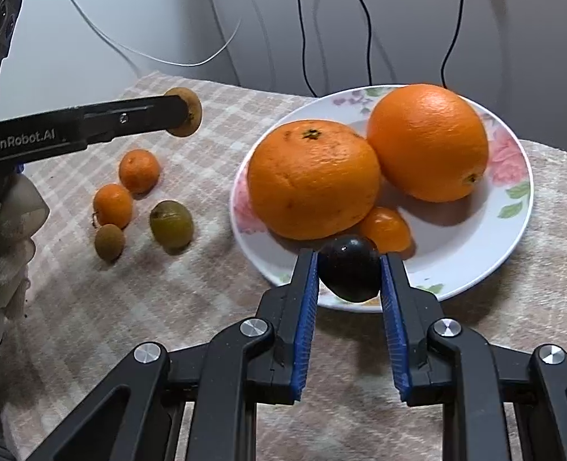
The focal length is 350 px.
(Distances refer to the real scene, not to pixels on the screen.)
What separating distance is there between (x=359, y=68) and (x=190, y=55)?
0.308m

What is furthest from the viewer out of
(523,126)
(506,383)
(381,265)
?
(523,126)

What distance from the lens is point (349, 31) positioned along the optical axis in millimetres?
419

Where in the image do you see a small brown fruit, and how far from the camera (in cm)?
(110, 240), 24.5 cm

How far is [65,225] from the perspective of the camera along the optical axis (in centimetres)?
29.8

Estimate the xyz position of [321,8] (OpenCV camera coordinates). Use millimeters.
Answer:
(44, -308, 414)

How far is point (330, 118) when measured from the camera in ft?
0.808

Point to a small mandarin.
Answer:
[387, 229]

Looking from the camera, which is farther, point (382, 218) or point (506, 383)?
point (382, 218)

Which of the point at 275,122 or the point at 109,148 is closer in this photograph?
the point at 275,122

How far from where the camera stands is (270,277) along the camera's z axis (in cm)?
16.5

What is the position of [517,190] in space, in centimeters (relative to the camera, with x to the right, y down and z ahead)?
(12.5, -1.8, 15.6)

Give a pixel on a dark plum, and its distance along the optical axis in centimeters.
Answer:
(349, 274), 11.4 centimeters

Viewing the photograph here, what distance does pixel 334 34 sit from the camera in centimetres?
43.8

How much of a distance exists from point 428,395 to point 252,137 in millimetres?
268

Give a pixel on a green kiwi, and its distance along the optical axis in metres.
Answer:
(171, 223), 0.228 metres

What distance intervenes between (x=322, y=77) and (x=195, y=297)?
431mm

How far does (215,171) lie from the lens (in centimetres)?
28.3

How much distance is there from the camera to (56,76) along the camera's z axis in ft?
1.264

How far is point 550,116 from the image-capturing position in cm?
31.8

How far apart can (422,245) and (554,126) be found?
32.3 cm
